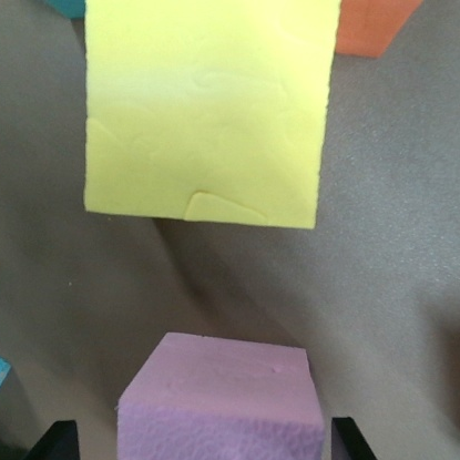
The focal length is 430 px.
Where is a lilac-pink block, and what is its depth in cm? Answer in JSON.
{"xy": [221, 418], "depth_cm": 11.2}
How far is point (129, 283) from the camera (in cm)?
17.9
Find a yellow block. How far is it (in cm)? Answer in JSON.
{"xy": [207, 89], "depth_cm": 10.7}
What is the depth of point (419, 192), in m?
0.162
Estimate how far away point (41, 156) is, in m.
0.171
